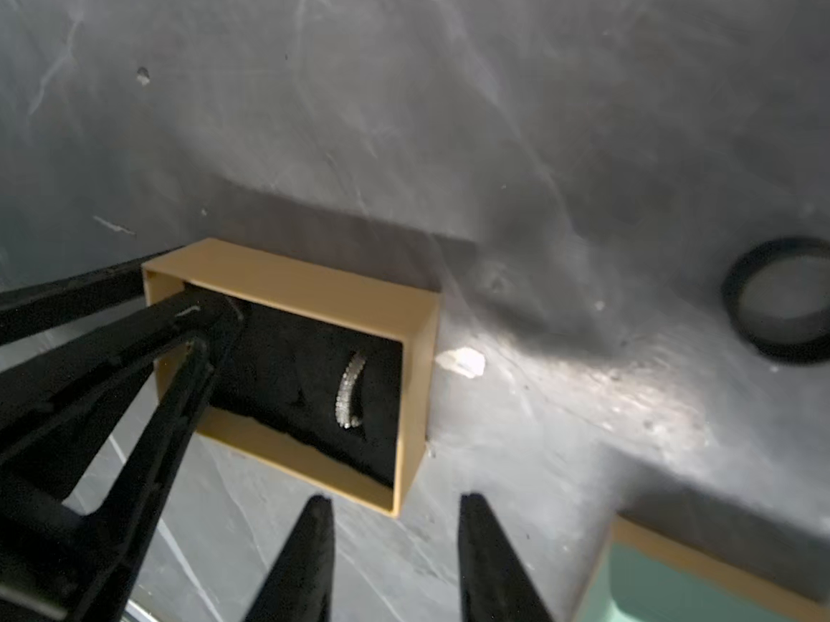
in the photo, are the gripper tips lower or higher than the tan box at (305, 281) Lower
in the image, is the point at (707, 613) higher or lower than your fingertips Lower
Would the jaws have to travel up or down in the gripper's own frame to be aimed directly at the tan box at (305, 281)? up
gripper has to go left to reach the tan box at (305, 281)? Yes
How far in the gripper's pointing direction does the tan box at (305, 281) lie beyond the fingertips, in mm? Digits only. 50
